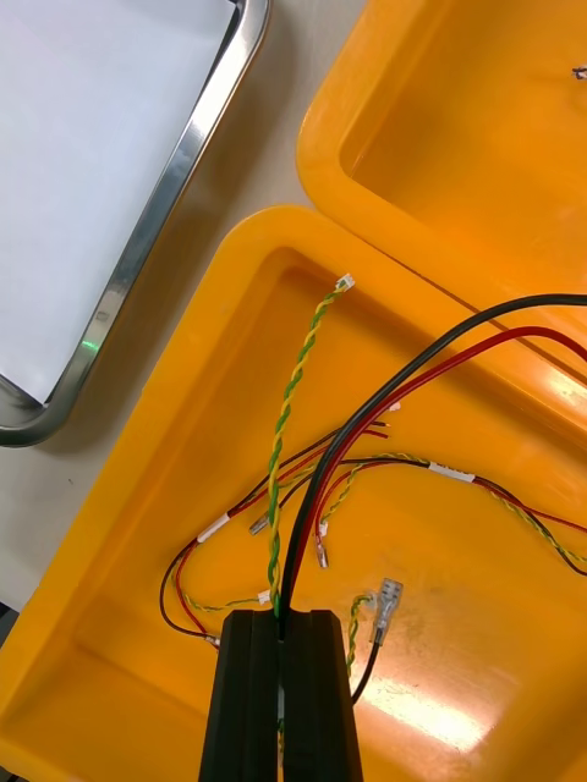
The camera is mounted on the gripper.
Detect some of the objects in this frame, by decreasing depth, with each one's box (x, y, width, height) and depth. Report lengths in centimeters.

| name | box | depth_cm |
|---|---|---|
| yellow plastic tray | [0, 208, 587, 574] | 28.1 |
| metal tray | [0, 0, 273, 446] | 24.3 |
| white paper sheet | [0, 0, 234, 401] | 22.7 |
| yellow plastic tray | [298, 0, 289, 308] | 22.1 |

